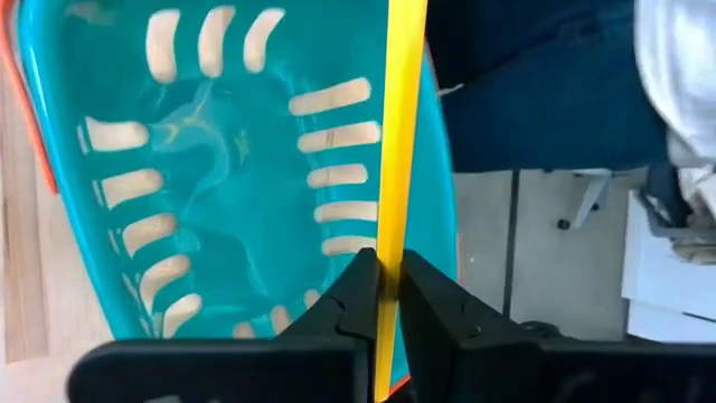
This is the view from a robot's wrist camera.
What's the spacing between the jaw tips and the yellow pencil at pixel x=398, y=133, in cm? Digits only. 4.4
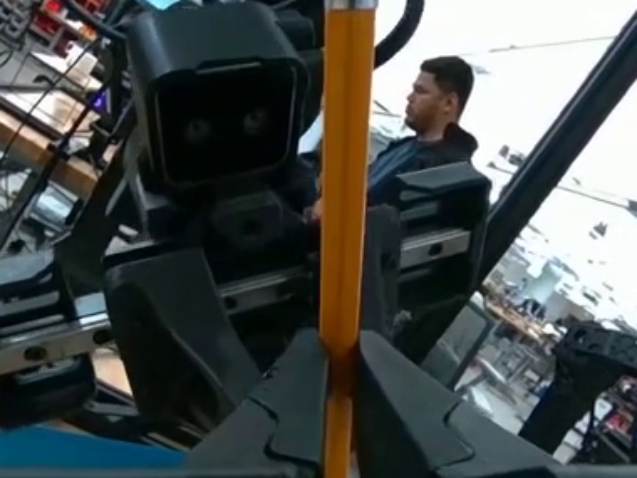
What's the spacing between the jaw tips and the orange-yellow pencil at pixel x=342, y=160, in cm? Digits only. 4.3
